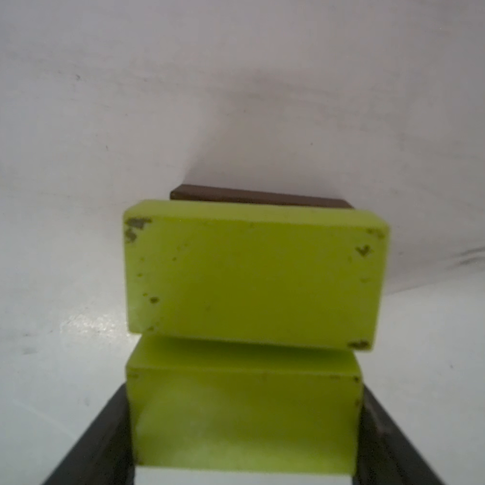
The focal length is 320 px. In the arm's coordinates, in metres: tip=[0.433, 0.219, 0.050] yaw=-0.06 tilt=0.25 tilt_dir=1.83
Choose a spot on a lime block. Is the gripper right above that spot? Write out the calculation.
Lime block: pixel (243, 419)
Where the gripper would land: (237, 402)
Gap right in the image: about 0.003 m
Gap up in the image: about 0.005 m (measured in the arm's xy plane; from this camera angle, the point appears below the landing spot)
Image right, in the arm's axes = (cos(yaw), sin(yaw)) = (cos(-0.06), sin(-0.06)) = (0.998, -0.060)
Image up, in the arm's axes = (-sin(yaw), cos(yaw)) = (0.060, 0.998)
Move = gap right * image right + gap up * image up = 0.003 * (0.998, -0.060) + 0.005 * (0.060, 0.998) = (0.003, 0.005) m
Target = tip + move = (0.433, 0.219) + (0.003, 0.005) = (0.436, 0.224) m
Distance to move = sqrt(0.003^2 + 0.005^2) = 0.006 m
Lined up (within 0.02 m)? 0.006 < 0.02, so yes
